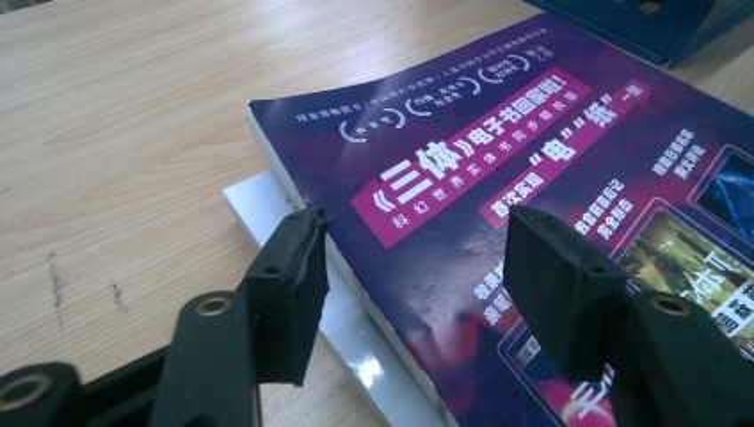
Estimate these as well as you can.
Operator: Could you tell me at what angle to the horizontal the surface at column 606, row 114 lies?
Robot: 0°
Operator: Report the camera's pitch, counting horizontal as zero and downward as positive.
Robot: 54°
